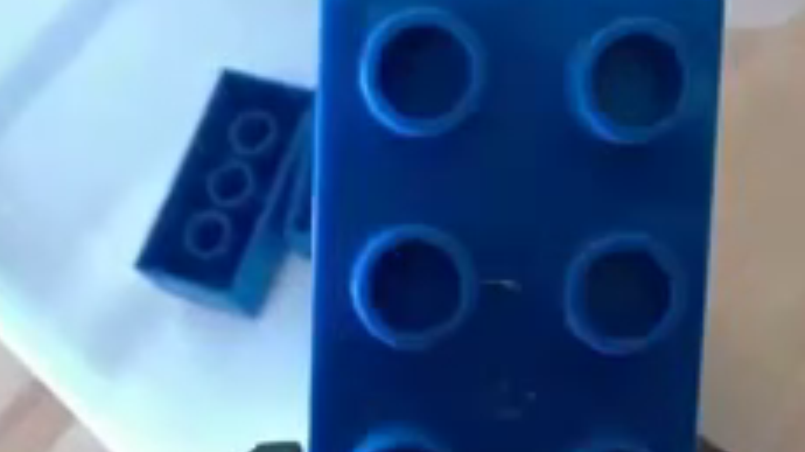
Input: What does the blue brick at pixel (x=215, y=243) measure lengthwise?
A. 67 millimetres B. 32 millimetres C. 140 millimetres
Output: A
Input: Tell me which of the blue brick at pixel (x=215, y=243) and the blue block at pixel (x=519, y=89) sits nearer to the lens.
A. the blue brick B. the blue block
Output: B
